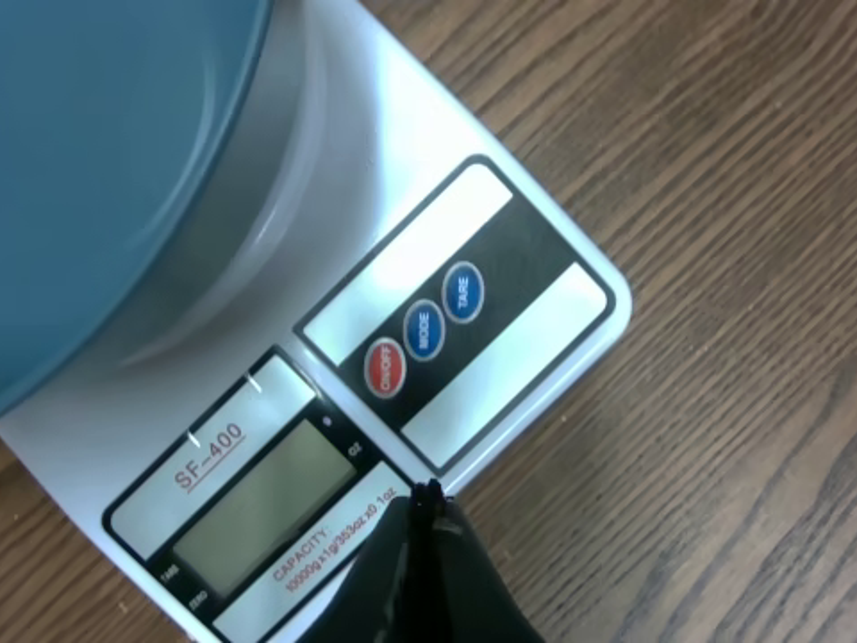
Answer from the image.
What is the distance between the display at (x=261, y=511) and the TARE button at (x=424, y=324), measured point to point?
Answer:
My estimate is 6.7 centimeters.
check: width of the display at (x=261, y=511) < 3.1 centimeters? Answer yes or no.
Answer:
Yes
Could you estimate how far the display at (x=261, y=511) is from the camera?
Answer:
Roughly 15.6 centimeters.
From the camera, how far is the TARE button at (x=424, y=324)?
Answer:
Close to 15.4 centimeters.
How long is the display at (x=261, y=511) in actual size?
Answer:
I'd guess 5.1 centimeters.
